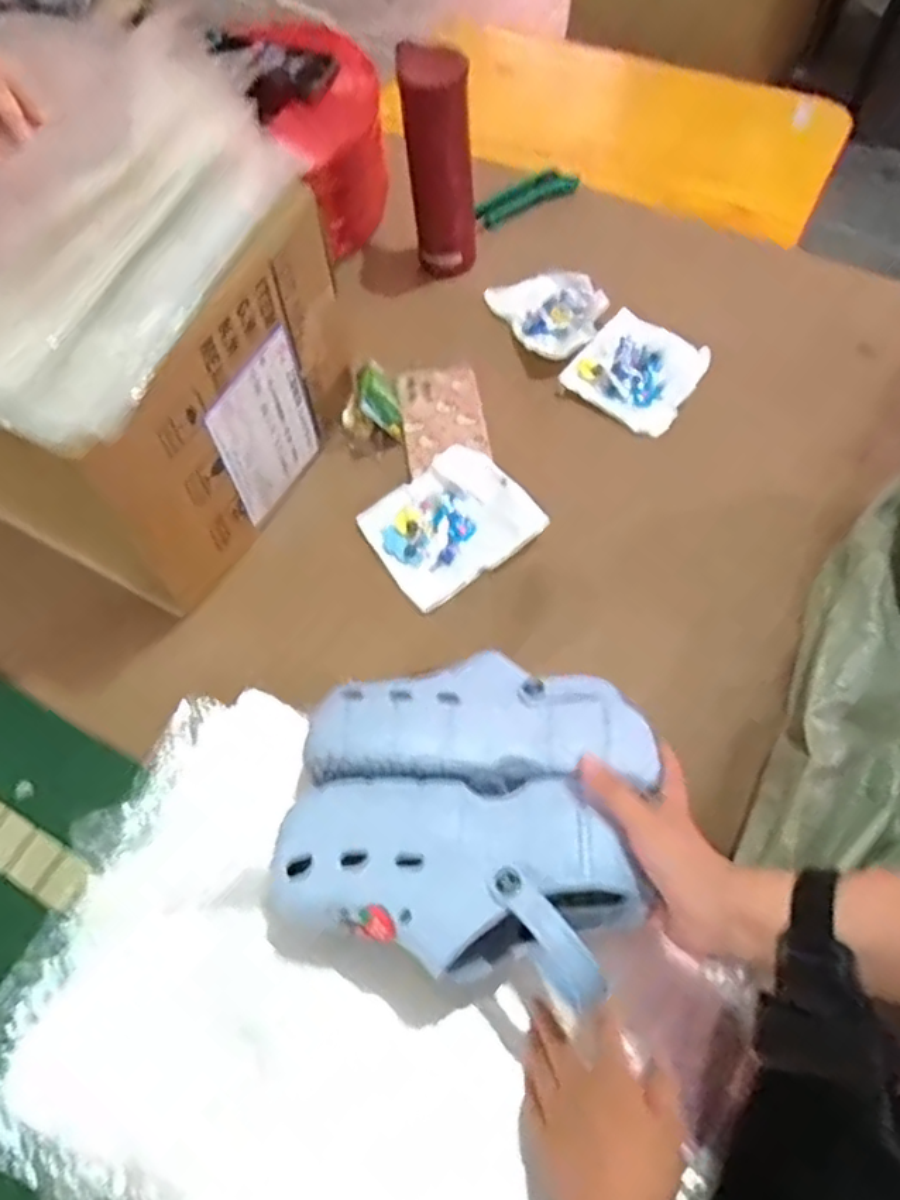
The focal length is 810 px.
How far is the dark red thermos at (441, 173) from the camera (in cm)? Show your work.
Edge pixels: (430, 44), (442, 277)
Real size across the line of sight ≈ 23.8 cm
Size in pixels = √((442 − 430)² + (277 − 44)²) = 233 px
Distance from the camera = focal length × real size / size in pixels = 810 × 23.8 / 233 = 82.7 cm
